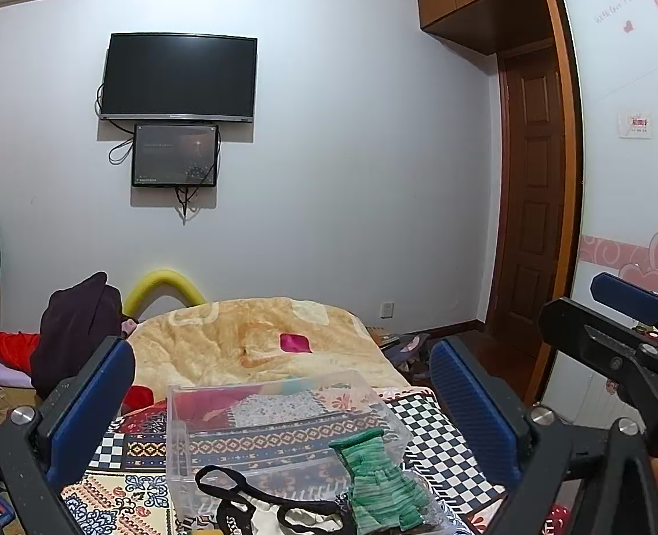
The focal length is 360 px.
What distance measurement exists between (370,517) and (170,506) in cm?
21.0

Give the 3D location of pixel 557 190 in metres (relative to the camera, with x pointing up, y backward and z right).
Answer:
(0.431, -1.833, 1.429)

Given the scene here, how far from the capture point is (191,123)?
1424 mm

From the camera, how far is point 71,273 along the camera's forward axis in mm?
1389

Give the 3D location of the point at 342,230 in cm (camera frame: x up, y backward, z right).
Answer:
(19.9, -191.6, 7.6)

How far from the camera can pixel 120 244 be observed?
4.826ft

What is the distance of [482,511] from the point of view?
12.12 inches

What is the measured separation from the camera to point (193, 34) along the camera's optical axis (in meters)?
1.313

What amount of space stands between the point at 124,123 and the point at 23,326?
1175mm

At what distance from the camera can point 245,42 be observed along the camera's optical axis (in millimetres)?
1422

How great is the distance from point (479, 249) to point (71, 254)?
8.258ft

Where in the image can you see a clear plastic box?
(277,429)

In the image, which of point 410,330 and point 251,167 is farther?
point 410,330

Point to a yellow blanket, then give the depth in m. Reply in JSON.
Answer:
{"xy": [260, 345], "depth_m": 0.915}

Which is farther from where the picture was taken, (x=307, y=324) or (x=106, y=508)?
(x=307, y=324)

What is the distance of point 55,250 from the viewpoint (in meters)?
1.333

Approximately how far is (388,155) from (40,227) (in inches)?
74.07

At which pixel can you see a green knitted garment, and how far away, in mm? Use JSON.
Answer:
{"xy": [379, 479], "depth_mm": 289}

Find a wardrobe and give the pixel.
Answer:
(654, 154)

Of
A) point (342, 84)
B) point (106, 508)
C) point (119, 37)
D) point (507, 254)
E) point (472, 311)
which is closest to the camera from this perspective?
point (106, 508)

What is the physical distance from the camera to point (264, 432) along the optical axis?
1.450 ft
